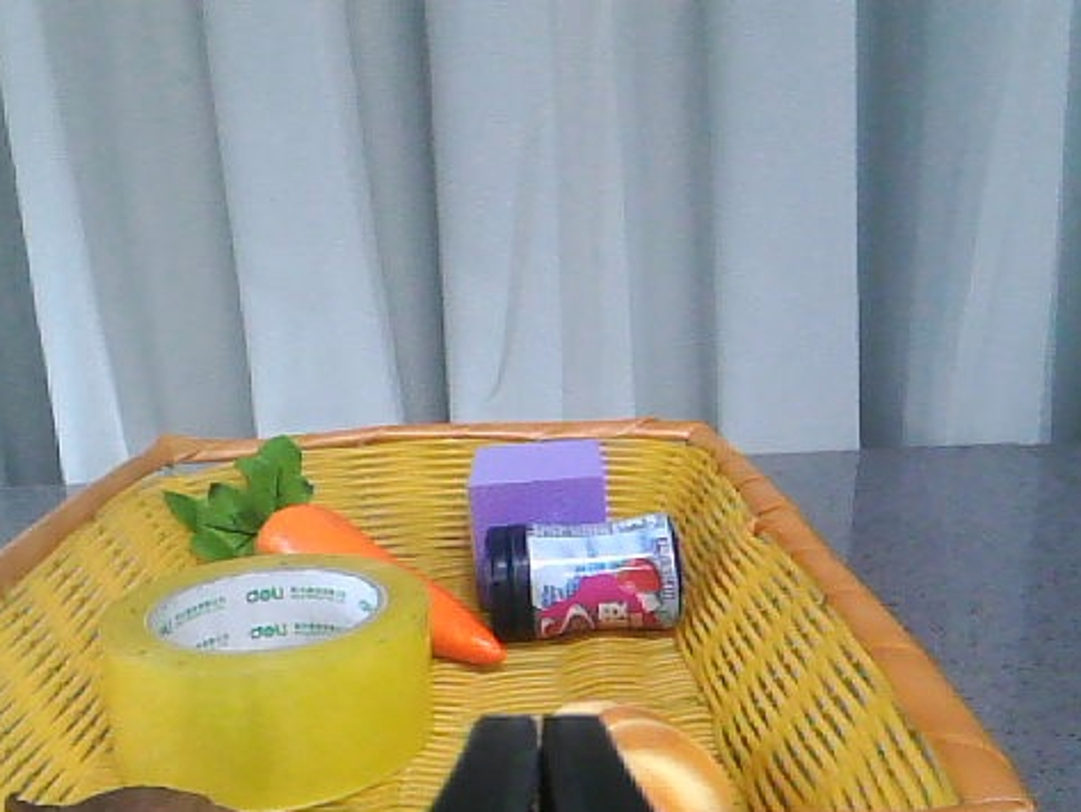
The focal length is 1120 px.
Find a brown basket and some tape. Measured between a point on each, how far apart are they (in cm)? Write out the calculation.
Brown basket: pixel (867, 771), depth ≈ 28.3 cm
Tape: pixel (266, 687), depth ≈ 34.1 cm
Offset in the image plane ≈ 16.5 cm
Depth offset = 34.1 - 28.3 = 5.8 cm
Distance = √(offset in the image plane² + depth offset²) = √(16.5² + 5.8²) = 17.5 cm
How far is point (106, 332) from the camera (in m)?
0.716
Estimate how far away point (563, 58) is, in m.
0.666
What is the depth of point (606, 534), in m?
0.459
